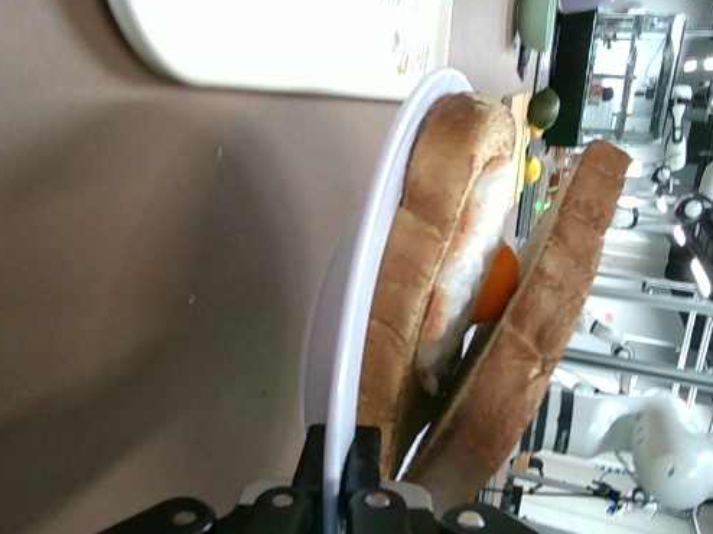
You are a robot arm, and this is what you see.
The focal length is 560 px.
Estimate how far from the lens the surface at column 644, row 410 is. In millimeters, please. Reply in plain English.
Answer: The surface at column 644, row 410 has a depth from the camera of 900 mm.
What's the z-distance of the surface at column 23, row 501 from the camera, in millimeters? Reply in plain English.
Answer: The surface at column 23, row 501 is at a depth of 157 mm.
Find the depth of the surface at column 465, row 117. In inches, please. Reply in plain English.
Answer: Seen from the camera, the surface at column 465, row 117 lies at a depth of 6.8 in.
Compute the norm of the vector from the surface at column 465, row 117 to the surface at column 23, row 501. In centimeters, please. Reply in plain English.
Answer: Measured point to point, the surface at column 465, row 117 and the surface at column 23, row 501 are 16.8 cm apart.
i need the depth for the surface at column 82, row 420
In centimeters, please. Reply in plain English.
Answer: In this image, the depth of the surface at column 82, row 420 is roughly 17.3 cm.
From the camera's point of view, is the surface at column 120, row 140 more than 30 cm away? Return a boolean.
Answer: false
